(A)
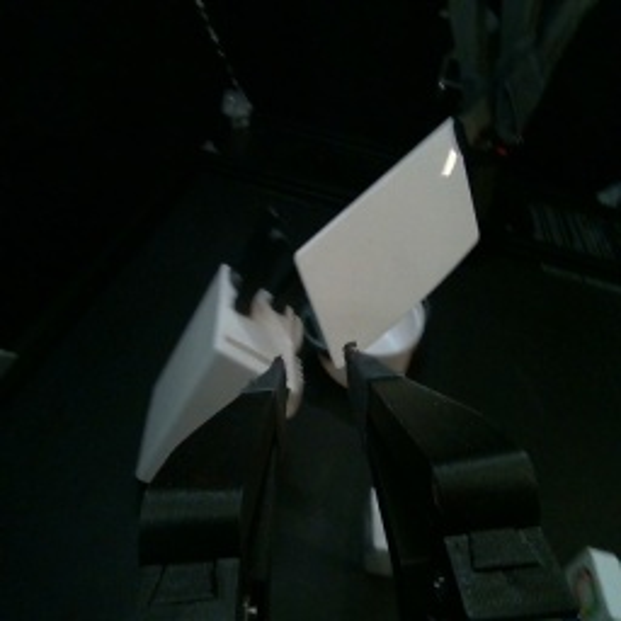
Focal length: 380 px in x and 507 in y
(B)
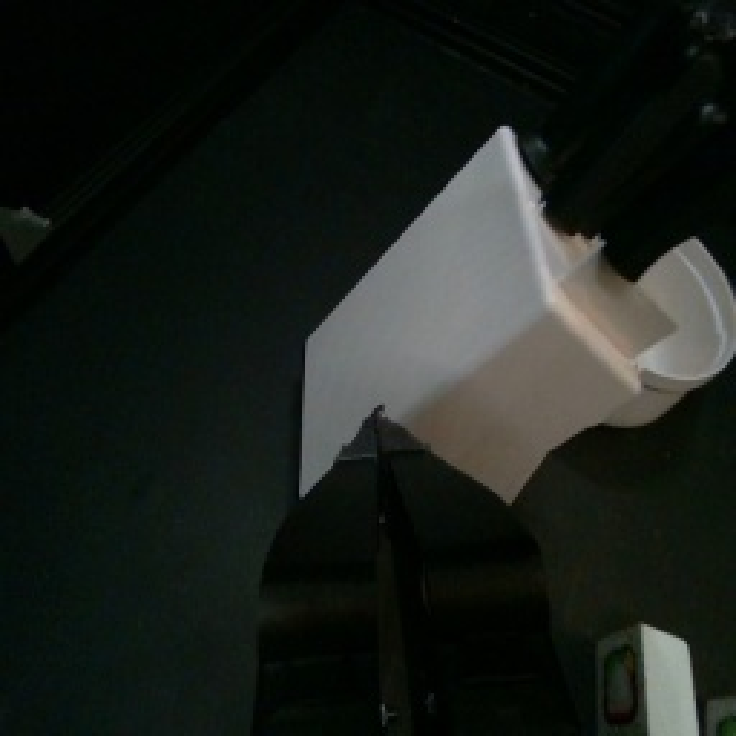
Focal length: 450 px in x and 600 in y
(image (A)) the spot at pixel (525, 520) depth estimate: 7.3 centimetres
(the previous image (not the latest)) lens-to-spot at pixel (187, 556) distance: 6.8 centimetres
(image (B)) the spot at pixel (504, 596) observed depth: 7.2 centimetres
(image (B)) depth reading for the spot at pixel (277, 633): 6.9 centimetres
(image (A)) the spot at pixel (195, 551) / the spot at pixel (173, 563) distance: 0.4 centimetres
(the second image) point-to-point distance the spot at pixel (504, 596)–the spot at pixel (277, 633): 3.6 centimetres
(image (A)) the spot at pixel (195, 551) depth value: 6.8 centimetres
